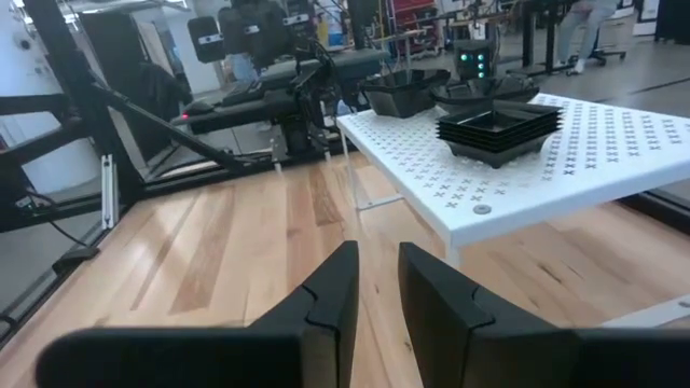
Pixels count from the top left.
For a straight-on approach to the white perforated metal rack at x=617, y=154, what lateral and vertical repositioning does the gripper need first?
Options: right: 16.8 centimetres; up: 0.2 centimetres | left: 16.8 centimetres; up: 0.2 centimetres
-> right: 16.8 centimetres; up: 0.2 centimetres
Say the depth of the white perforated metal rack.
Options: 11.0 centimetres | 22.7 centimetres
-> 22.7 centimetres
